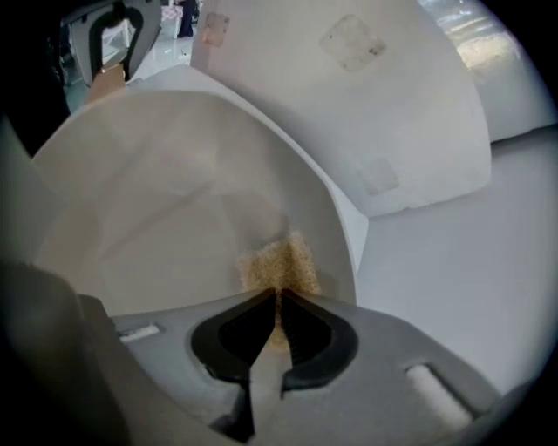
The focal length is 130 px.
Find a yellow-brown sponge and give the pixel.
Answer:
(276, 264)

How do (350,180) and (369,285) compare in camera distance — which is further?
(350,180)

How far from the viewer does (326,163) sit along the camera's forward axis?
0.703 feet

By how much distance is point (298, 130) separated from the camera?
0.190 meters

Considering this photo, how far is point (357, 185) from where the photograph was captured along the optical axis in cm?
21.4

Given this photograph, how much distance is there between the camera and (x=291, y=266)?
0.379 feet

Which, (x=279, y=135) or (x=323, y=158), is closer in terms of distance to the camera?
(x=279, y=135)

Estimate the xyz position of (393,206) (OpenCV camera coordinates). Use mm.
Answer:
(209, -30, 199)

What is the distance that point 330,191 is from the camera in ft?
0.612

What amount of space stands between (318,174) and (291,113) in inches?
4.24

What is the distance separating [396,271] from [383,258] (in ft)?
0.108

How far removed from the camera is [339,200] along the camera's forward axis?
0.190 metres

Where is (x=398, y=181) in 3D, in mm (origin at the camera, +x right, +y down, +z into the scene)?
(188, -65, 164)

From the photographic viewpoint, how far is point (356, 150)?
16.9cm

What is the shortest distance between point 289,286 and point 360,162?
0.671ft

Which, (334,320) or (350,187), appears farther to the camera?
(350,187)

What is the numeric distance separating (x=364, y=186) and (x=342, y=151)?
7.6 centimetres

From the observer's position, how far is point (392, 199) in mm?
192
